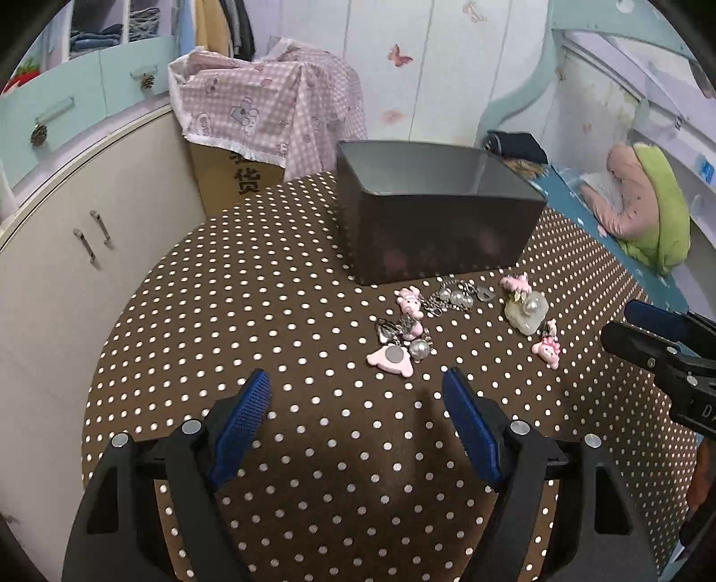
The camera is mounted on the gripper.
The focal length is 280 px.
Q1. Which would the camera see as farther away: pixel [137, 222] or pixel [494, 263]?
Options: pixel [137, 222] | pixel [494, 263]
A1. pixel [137, 222]

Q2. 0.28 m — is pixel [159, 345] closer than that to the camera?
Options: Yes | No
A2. Yes

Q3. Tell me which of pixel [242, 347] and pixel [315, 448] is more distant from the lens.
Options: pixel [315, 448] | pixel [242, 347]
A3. pixel [242, 347]

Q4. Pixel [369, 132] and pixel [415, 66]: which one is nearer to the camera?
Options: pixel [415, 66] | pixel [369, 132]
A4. pixel [415, 66]

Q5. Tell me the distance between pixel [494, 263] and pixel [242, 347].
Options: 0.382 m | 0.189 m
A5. 0.189 m

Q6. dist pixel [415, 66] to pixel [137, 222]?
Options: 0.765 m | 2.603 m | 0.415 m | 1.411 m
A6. 1.411 m

